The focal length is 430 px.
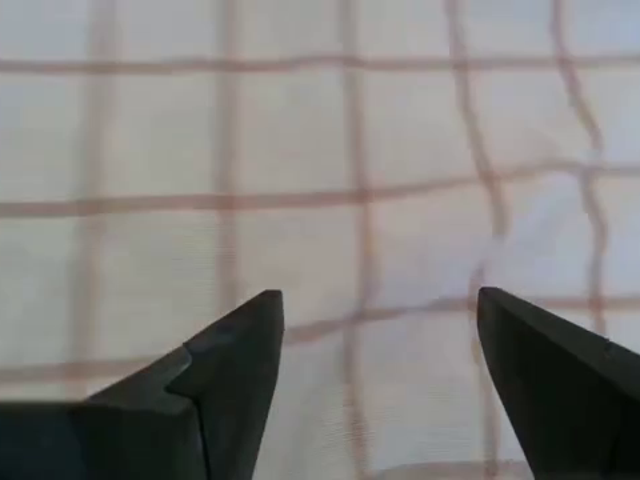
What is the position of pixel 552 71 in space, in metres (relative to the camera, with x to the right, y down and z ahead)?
(0.111, -0.080, 0.199)

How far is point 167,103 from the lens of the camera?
0.182 metres

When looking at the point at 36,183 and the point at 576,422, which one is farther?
the point at 36,183

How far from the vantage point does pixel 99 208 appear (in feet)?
0.559

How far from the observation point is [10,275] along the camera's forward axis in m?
0.162

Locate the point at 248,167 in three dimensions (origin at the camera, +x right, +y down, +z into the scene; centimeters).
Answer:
(-2.9, -3.0, 17.8)

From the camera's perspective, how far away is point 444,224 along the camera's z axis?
178mm

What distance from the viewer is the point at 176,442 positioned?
5.2 cm

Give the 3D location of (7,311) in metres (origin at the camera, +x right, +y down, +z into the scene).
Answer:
(-0.112, 0.026, 0.159)

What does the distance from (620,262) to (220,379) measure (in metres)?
0.186

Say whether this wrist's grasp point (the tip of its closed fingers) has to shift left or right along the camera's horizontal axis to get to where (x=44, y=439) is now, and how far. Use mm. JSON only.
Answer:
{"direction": "left", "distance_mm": 38}

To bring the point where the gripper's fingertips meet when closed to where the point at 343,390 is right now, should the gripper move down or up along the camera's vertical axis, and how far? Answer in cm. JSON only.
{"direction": "down", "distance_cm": 3.7}

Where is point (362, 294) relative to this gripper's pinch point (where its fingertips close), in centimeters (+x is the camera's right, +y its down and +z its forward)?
(0.0, 0.2, 6.1)

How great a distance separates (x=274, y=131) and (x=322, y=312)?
7.8cm

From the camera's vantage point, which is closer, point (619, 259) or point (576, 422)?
point (576, 422)

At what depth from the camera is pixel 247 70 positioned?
188 millimetres

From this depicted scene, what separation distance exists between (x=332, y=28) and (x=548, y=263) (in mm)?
141

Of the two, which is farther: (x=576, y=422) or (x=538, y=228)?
(x=538, y=228)

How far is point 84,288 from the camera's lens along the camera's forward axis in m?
0.163

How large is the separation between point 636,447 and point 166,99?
0.613 feet

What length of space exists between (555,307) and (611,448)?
126 mm

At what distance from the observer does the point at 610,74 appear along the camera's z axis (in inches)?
7.92

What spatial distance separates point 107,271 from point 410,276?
0.380 feet

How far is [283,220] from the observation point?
17.4 centimetres

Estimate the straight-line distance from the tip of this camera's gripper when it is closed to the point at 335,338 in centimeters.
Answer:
6.1
